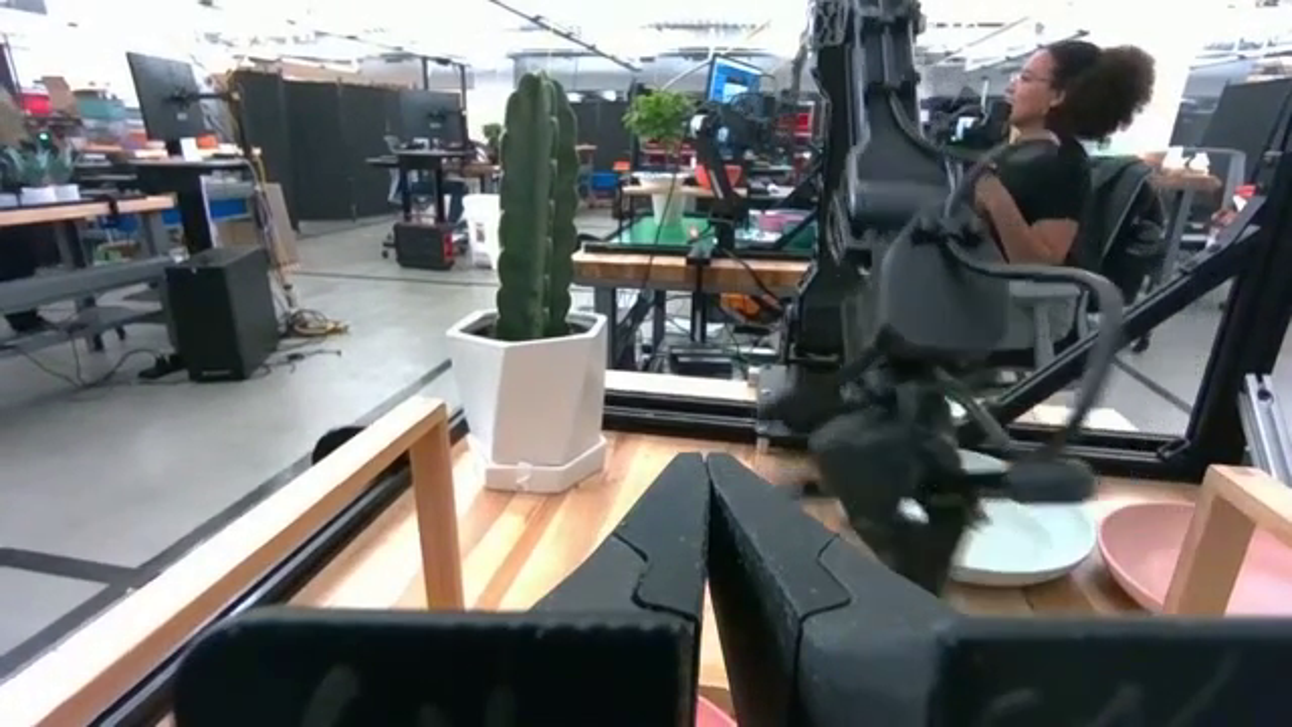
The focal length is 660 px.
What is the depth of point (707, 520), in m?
0.083
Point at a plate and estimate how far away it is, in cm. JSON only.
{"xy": [1141, 532], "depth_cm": 51.3}
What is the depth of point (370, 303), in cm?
414.7
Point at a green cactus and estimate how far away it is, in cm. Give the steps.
Location: (540, 160)
Edges: (534, 339), (542, 74)
Span in pixels = √((542 - 534)² + (339 - 74)²) = 265 px
Real span ≈ 21.1 cm
Distance = focal length · real span / span in pixels = 660 · 21.1 / 265 = 52.6 cm
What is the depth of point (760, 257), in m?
1.546
